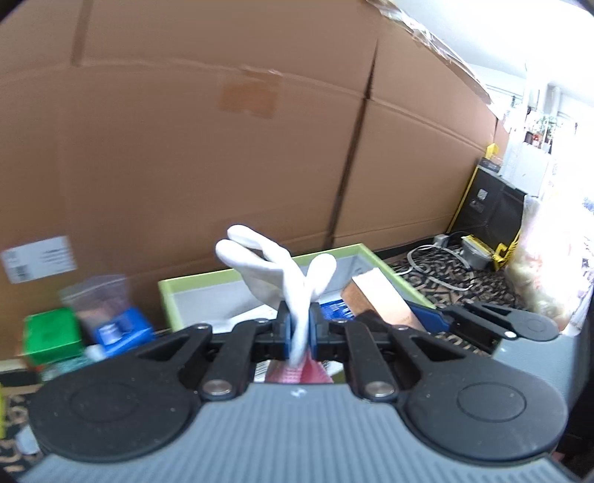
1. Depth to the spot at pixel (88, 314), please. [centimeters] Roughly is fine. Return JSON.
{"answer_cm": 23}
2. is the tall cardboard wall at (223, 149) closer than 60 centimetres to the camera
Return JSON.
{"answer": true}
3. The blue box at (123, 327) further away than the spot at pixel (443, 236)? Return JSON.
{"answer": false}
4. How far away from the viewer does the spot at pixel (384, 107) sit (centimeters)? Roughly is fine. Return JSON.
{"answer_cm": 35}
